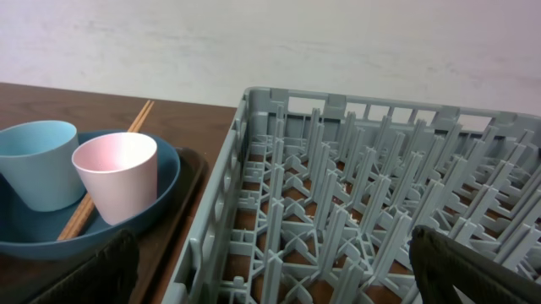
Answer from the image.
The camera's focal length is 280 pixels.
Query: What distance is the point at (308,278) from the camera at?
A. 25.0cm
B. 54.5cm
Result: A. 25.0cm
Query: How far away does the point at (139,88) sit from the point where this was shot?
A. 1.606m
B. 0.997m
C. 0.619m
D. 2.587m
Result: C. 0.619m
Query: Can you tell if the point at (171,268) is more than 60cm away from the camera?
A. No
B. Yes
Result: A. No
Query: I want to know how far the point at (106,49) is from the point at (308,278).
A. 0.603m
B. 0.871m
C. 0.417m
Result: A. 0.603m
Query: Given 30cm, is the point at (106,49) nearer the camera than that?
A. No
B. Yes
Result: A. No
